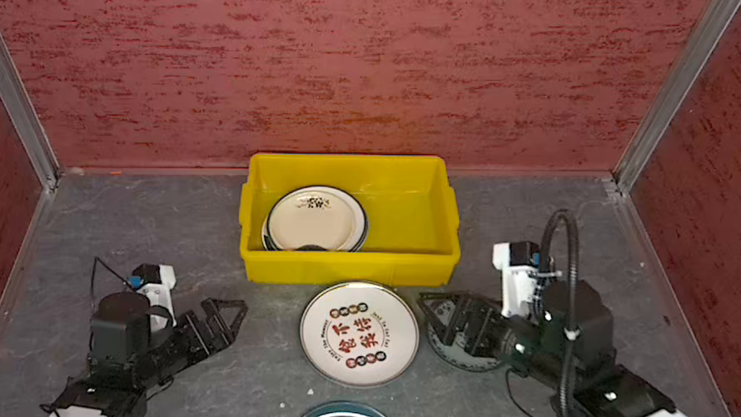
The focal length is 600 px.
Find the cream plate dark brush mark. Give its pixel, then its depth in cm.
(303, 217), 111.2 cm
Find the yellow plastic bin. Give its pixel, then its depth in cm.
(413, 216), 115.0 cm
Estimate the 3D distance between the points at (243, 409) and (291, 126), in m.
0.554
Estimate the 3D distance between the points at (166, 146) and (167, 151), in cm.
0.9
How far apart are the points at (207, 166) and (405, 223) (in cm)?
44.1
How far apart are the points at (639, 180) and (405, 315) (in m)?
0.635
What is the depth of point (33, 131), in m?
1.174
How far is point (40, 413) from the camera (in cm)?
91.5
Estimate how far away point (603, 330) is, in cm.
60.0
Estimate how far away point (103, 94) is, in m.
1.134
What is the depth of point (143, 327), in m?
0.687
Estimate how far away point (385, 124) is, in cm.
118.9
